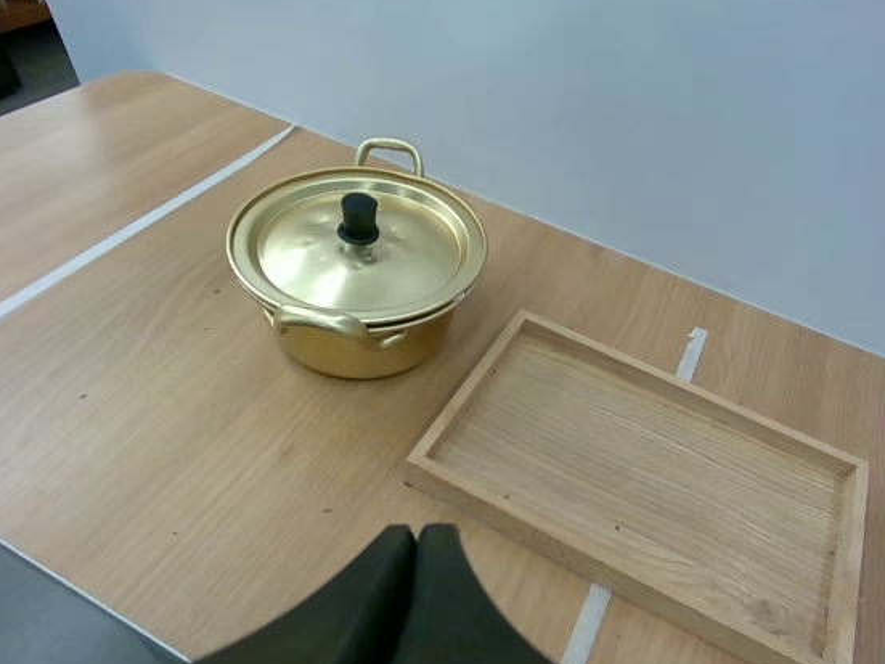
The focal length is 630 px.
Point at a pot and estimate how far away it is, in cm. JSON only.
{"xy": [360, 256], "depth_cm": 40.0}
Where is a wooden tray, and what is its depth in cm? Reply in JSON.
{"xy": [713, 515], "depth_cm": 38.6}
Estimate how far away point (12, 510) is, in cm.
33.9
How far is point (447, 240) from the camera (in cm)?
43.4
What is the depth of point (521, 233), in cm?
56.8
